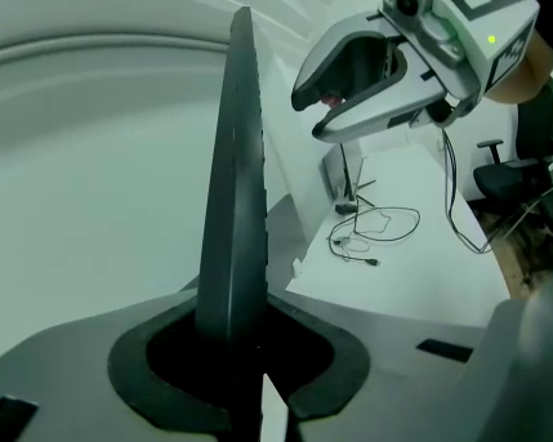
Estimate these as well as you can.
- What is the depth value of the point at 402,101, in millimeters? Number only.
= 113
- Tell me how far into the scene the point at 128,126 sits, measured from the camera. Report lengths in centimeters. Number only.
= 42.7
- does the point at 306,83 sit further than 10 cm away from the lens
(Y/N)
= Y
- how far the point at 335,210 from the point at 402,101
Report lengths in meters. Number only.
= 0.813
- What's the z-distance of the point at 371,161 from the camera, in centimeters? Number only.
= 126.3
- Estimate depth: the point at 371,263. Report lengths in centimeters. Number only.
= 59.7
